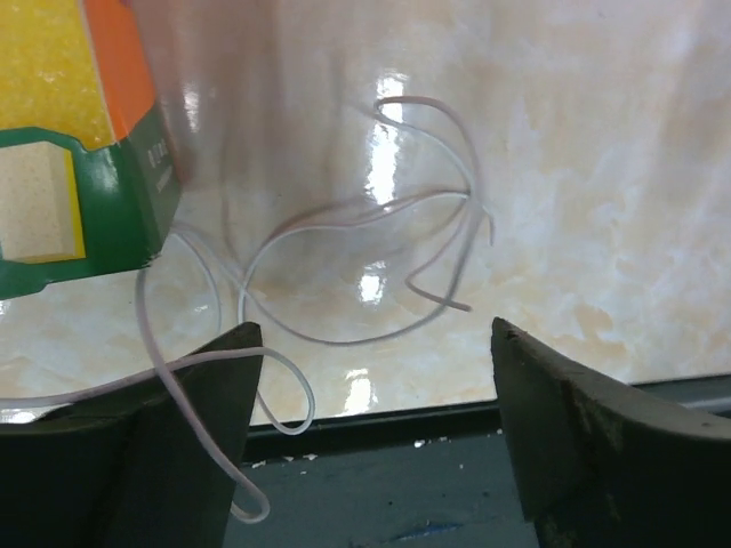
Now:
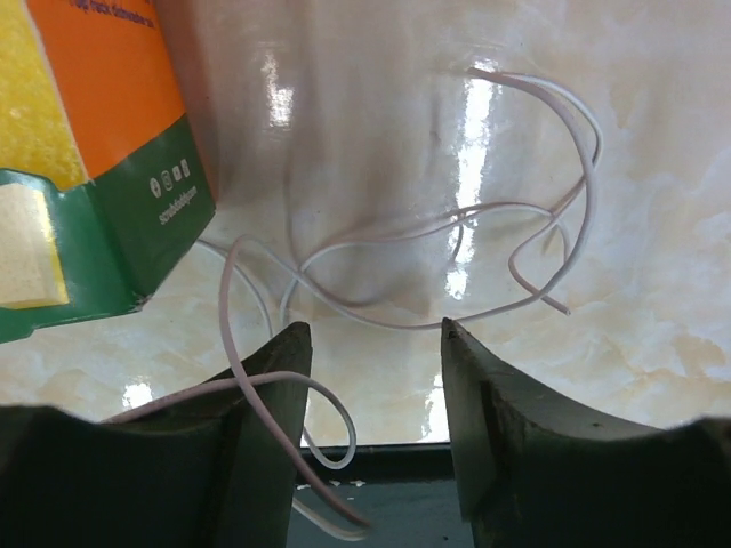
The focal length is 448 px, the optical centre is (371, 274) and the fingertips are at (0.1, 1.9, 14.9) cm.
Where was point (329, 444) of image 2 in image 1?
[283, 420]
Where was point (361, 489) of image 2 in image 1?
[313, 462]
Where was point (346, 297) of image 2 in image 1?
[300, 277]
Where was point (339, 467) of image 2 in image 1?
[297, 433]
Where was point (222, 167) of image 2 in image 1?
[183, 153]
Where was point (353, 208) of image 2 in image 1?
[304, 196]
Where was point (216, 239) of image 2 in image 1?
[182, 220]
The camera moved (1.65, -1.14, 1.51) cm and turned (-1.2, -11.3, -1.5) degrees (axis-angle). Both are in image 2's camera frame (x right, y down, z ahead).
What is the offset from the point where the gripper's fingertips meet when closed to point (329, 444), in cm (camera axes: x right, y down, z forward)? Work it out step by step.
Same point in image 1: (283, 420)
Lens distortion: small
With the camera's turn undone = (283, 420) rotated by (1.2, 11.3, 1.5) degrees = (369, 406)
Shift in x = 369 - 329 = 40 px
Pixels from centre = 369 - 371 = -2 px
Depth = (focal length * move right - pixels from centre * move ahead) / shift = (448 * 1.65 - (-2) * 1.51) / 40 = (739.2 - (-3.02)) / 40 = 742.22 / 40 = 18.6 cm
Right of the camera = (x - centre x) * depth / focal length = (329 - 371) * 18.6 / 448 = -1.7 cm
Down from the camera = (y - centre y) * depth / focal length = (444 - 274) * 18.6 / 448 = 7.1 cm
From the fingertips = (right, down, depth) - fingertips = (-1.7, 7.1, 18.6) - (0.1, 1.9, 14.9) = (-1.8, 5.2, 3.7) cm
Between the fingers? no
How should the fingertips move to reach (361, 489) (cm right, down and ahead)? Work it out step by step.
Same point in image 1: (313, 462)
Lens distortion: small
With the camera's turn undone = (313, 462) rotated by (1.2, 11.3, 1.5) degrees = (397, 449)
Shift in y = 449 - 489 = -40 px
Pixels from centre = 449 - 274 = 175 px
Depth = (focal length * move down - pixels from centre * move ahead) / shift = (448 * (-1.14) - 175 * 1.51) / (-40) = (-510.72 - 264.25) / (-40) = -774.97 / (-40) = 19.4 cm
Right of the camera = (x - centre x) * depth / focal length = (361 - 371) * 19.4 / 448 = -0.4 cm
Down from the camera = (y - centre y) * depth / focal length = (489 - 274) * 19.4 / 448 = 9.3 cm
From the fingertips = (right, down, depth) - fingertips = (-0.4, 9.3, 19.4) - (0.1, 1.9, 14.9) = (-0.5, 7.4, 4.5) cm
Between the fingers? no
